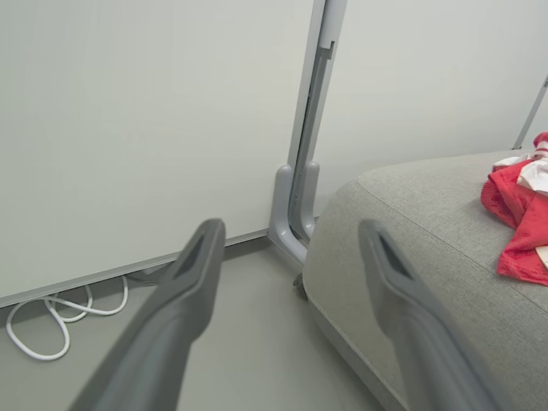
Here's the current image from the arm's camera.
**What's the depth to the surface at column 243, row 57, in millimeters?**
It's roughly 603 millimeters from the lens.

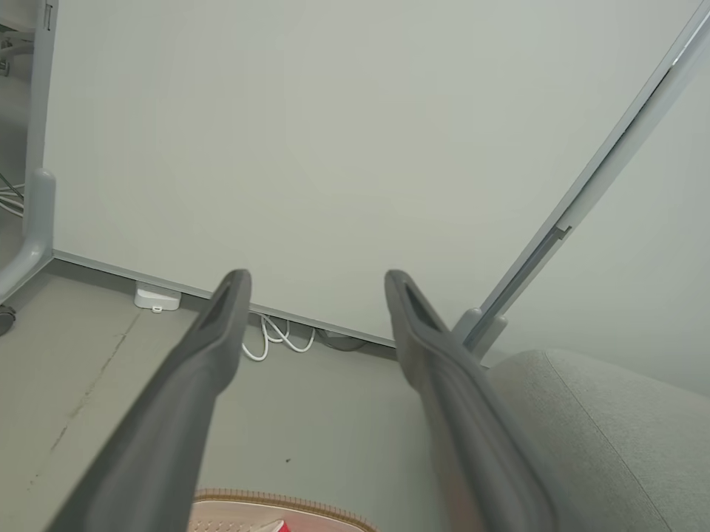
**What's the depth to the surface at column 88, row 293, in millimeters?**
It's roughly 717 millimeters from the lens.

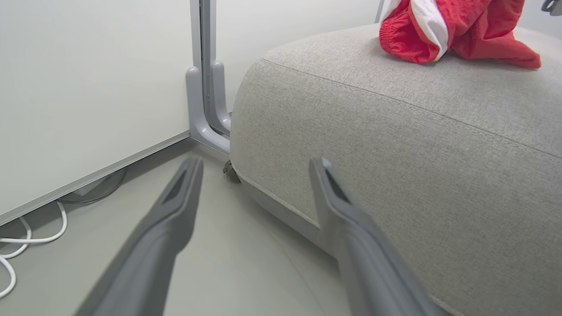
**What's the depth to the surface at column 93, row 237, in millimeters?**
It's roughly 510 millimeters from the lens.

